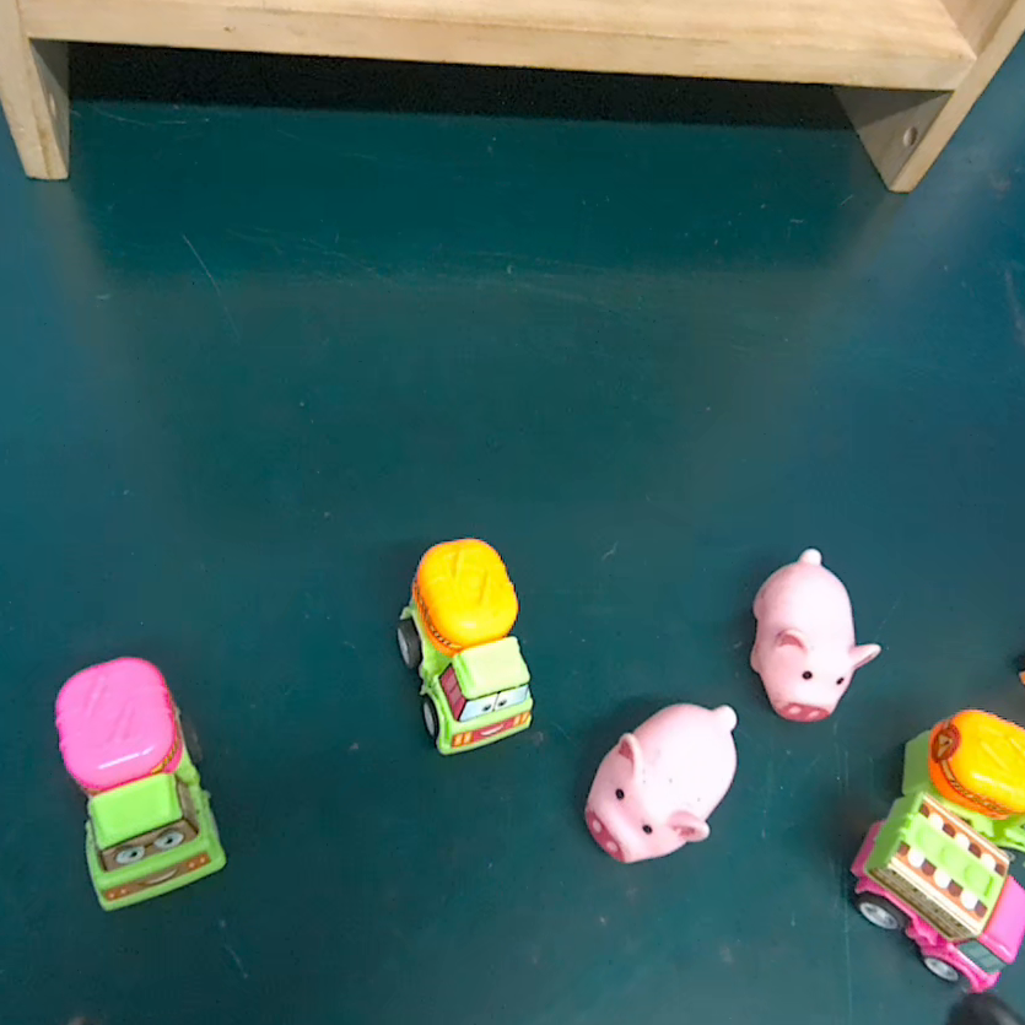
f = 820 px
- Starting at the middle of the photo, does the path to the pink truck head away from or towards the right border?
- Towards.
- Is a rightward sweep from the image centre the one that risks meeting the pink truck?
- Yes.
